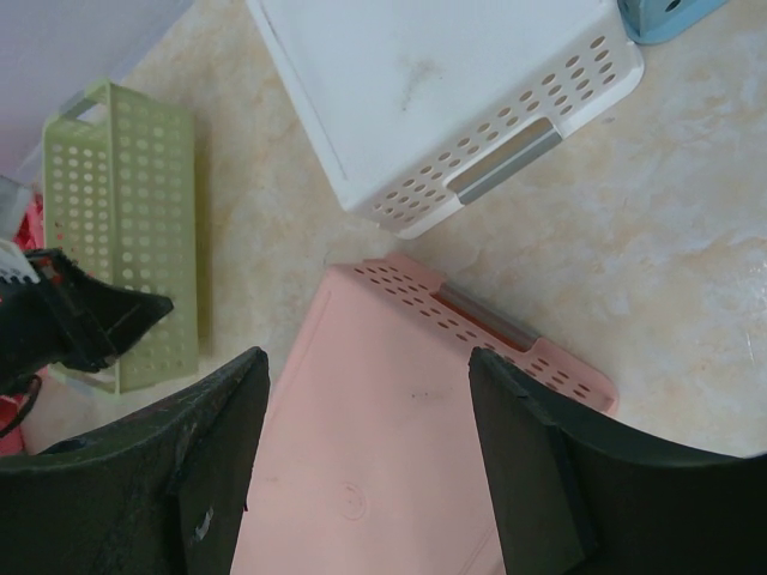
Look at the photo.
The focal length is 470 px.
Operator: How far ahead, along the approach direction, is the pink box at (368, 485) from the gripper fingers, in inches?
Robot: Something like 0.8 inches.
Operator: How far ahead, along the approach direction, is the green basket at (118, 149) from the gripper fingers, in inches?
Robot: Something like 11.3 inches.
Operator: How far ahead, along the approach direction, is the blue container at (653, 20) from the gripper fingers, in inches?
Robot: Something like 8.8 inches.
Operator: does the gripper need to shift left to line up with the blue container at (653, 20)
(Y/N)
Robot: N
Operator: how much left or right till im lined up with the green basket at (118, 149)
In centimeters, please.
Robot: 23.4 centimeters left or so.
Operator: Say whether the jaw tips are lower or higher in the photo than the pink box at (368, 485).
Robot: In the photo, the jaw tips appear higher than the pink box at (368, 485).
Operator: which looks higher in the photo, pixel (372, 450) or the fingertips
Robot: In the photo, the fingertips appear higher than pixel (372, 450).
